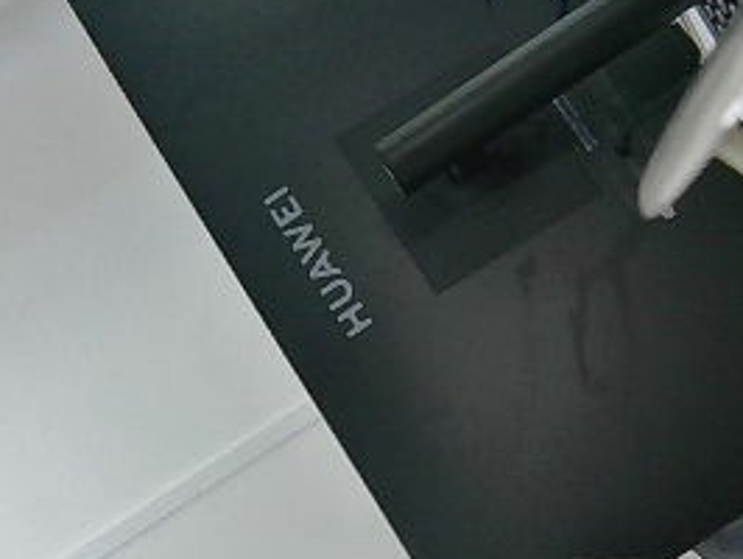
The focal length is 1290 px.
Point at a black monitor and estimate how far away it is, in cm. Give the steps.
Position in the image: (557, 378)
Opposite edges: (272, 327), (693, 64)
Size in the image = √((693 - 272)² + (327 - 64)²) = 496 px
Real size ≈ 30.9 cm
Depth = focal length × real size / size in the image = 1290 × 30.9 / 496 = 80.4 cm
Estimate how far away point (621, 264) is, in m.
0.78
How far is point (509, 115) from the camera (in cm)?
72.8
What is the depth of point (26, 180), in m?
2.46
